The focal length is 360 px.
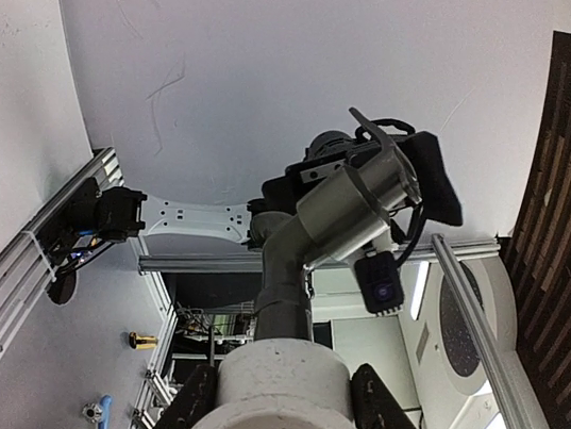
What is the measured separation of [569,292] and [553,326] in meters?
0.300

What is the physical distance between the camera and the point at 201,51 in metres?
0.598

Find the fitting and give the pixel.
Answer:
(280, 392)

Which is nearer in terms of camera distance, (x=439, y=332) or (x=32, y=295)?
(x=32, y=295)

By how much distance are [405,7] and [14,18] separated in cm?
65.5

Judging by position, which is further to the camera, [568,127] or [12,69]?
[568,127]

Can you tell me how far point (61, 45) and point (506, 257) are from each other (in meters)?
3.060

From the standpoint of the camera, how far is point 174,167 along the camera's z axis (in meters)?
0.732

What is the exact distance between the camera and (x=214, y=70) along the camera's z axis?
61.8cm

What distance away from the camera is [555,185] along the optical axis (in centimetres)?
185.5

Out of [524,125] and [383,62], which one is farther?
[524,125]

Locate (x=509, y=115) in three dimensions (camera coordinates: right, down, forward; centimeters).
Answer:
(46.6, -19.9, 63.2)

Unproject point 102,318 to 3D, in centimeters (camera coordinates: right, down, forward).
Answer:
(-37.4, 21.8, 66.0)

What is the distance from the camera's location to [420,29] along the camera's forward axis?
1.828ft

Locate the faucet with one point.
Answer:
(324,223)

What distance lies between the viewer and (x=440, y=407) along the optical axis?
3.797 meters

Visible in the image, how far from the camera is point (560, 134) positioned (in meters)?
1.741

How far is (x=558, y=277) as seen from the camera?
1.856m

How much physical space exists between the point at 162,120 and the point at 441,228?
0.659 meters
